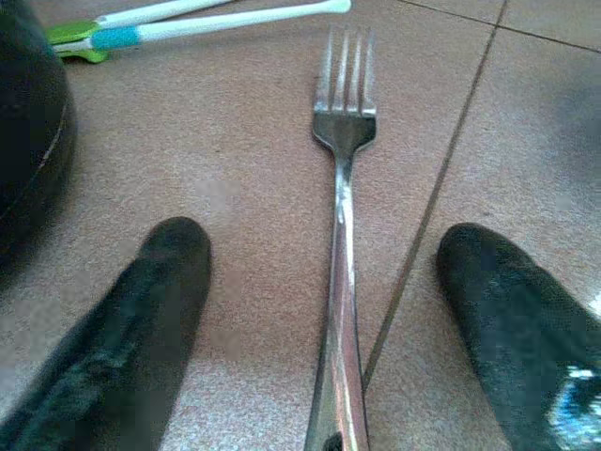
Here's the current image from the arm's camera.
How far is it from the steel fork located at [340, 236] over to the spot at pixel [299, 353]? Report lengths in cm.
3.6
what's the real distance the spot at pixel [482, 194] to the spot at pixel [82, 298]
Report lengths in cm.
12.7
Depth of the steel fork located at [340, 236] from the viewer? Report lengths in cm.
11.3
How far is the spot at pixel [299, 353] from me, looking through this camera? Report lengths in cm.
9.5
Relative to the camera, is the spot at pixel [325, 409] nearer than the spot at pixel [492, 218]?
Yes.
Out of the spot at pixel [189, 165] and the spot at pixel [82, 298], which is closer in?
spot at pixel [82, 298]
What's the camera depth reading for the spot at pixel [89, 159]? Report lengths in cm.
13.1
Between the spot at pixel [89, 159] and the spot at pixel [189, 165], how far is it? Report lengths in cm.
3.5
